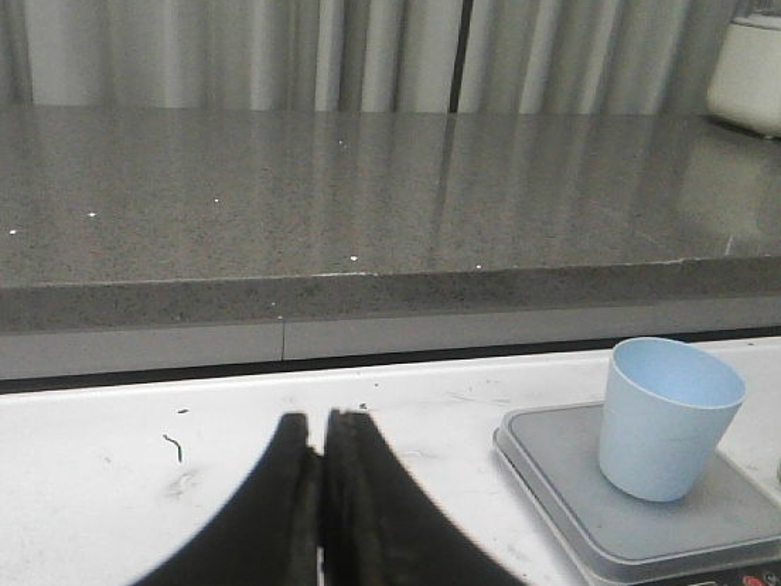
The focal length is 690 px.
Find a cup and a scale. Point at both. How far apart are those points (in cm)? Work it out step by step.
Cup: at (657, 440), depth: about 41.2 cm
Scale: at (685, 572), depth: about 41.1 cm
Difference across the image: about 7.9 cm
Depth difference = 41.2 - 41.1 = 0.1 cm
Distance = sqrt(difference across the image^2 + depth difference^2) = sqrt(7.9^2 + 0.1^2) = 7.9 cm
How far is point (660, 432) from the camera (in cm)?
40.8
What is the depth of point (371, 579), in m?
0.075
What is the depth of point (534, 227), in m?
0.709
